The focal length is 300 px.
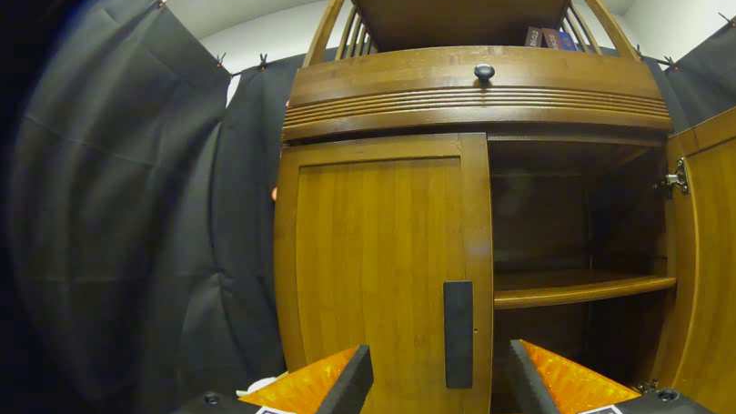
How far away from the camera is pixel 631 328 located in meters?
0.313

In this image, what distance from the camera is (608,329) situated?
1.324 feet

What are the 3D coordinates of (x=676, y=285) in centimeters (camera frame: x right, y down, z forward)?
(40.6, 12.3, 21.0)

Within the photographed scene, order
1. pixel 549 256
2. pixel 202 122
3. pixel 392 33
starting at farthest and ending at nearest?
1. pixel 202 122
2. pixel 392 33
3. pixel 549 256

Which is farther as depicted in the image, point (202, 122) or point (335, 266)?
point (202, 122)

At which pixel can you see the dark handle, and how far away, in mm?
(458, 334), 254 mm

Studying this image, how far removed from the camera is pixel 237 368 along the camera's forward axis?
2.843ft

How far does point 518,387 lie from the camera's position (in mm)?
99

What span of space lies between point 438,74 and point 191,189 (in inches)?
37.81

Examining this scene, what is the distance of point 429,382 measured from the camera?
293mm

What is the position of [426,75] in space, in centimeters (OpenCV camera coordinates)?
(7.1, -20.8, 35.9)

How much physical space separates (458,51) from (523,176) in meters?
0.404

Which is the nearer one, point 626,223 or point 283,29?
point 626,223

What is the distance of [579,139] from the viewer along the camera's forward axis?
29.6 cm

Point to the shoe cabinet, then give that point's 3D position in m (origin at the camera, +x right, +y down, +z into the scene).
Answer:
[481,93], at (0.139, -0.170, 0.330)

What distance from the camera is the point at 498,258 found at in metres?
0.618

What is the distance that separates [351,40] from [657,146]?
0.719 metres

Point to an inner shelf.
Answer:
(581, 288)

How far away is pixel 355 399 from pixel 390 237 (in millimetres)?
238

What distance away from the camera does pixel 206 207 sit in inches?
38.94
